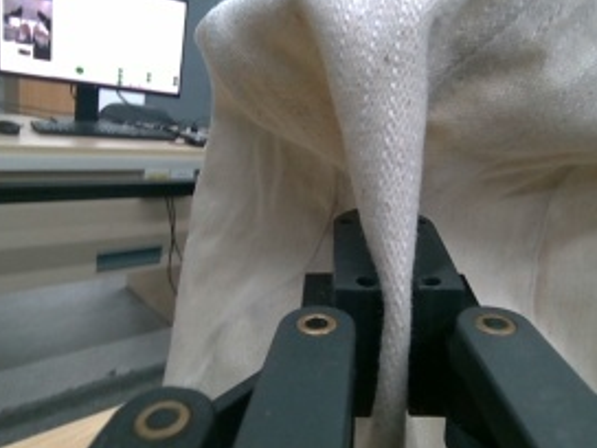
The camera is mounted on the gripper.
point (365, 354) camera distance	8cm.
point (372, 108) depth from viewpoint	9cm.
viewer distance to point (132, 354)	168cm.
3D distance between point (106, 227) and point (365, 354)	153cm.
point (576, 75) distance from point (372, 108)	7cm.
